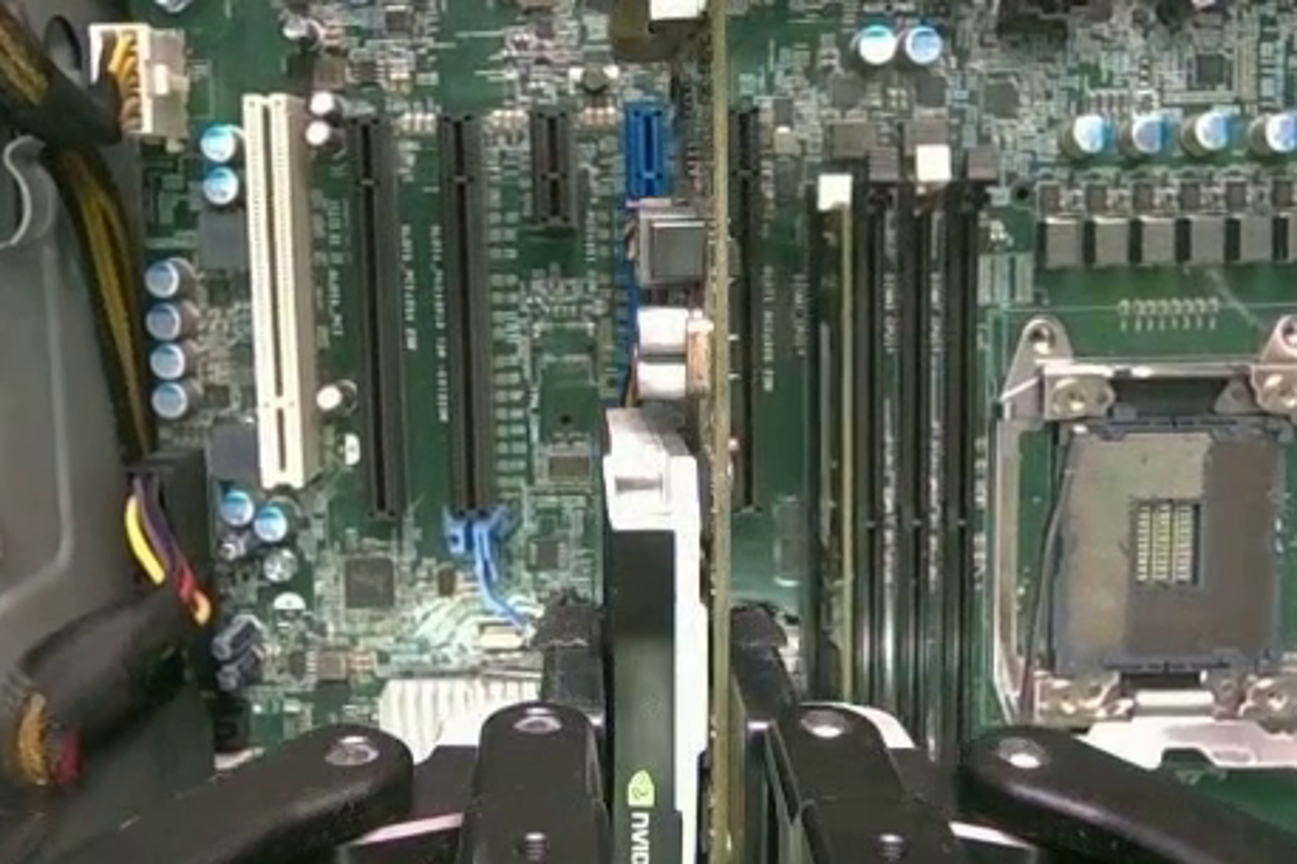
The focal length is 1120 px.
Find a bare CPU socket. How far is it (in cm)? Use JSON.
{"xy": [1162, 542], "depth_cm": 25.2}
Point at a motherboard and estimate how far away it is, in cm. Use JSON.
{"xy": [395, 32], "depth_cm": 25.0}
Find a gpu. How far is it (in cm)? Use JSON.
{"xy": [658, 542], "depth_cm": 13.0}
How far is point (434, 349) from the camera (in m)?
0.256
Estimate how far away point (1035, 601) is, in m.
0.254
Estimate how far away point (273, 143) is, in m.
0.242
